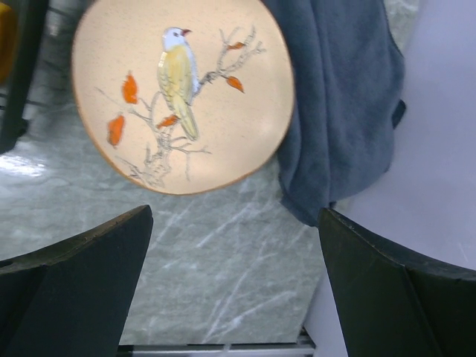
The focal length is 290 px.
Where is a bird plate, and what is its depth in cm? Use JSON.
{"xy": [182, 97], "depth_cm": 28.5}
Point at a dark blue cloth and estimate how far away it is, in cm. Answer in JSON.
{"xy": [338, 97], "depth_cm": 33.7}
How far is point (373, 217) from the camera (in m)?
0.398
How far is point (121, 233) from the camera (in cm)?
11.4
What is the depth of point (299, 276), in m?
0.409
